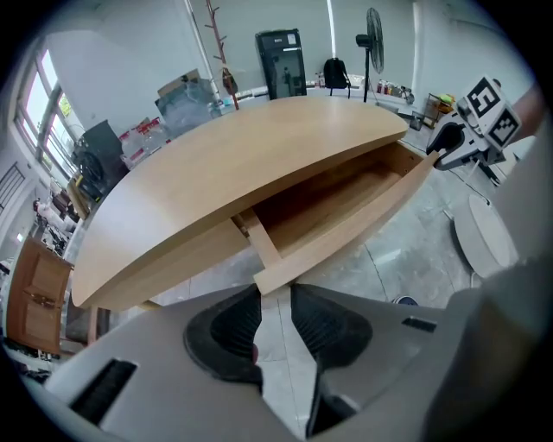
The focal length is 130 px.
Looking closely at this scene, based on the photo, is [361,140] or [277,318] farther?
[277,318]

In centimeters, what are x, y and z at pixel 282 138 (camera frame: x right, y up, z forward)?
(0.9, 10.9, 15.6)

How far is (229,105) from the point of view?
1.362 metres

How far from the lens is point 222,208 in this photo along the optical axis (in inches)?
4.02

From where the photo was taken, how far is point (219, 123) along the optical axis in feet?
1.003

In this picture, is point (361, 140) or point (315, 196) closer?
point (361, 140)

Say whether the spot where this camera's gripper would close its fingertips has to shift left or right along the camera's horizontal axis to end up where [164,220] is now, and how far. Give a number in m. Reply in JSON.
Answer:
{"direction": "left", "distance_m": 0.116}

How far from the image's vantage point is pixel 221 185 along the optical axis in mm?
117

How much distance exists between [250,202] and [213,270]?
59.1 cm

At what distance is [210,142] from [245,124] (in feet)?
0.281

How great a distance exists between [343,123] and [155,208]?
0.962 ft

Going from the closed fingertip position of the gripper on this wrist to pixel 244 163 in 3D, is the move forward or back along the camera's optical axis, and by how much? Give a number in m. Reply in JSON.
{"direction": "forward", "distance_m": 0.022}

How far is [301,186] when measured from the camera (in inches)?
9.48

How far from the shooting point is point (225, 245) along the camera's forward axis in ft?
0.633

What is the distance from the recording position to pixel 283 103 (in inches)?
13.46

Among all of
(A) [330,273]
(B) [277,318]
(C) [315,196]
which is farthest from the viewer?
(A) [330,273]

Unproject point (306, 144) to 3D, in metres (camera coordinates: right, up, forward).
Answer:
(0.036, 0.088, 0.137)

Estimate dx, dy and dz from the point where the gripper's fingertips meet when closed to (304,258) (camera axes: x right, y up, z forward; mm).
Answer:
(14, 25, -14)

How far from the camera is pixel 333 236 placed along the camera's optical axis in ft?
0.330

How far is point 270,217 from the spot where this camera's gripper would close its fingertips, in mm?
121

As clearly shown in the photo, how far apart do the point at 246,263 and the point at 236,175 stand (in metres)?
0.513

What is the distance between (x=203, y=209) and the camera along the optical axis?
0.103 meters

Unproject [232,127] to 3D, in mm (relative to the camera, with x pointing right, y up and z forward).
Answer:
(-95, 207, 245)

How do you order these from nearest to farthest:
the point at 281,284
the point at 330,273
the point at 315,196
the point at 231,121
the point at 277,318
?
the point at 281,284
the point at 315,196
the point at 231,121
the point at 277,318
the point at 330,273

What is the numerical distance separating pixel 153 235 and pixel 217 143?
17.6cm

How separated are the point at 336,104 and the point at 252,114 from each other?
22.5cm

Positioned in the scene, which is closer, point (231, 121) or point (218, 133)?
point (218, 133)
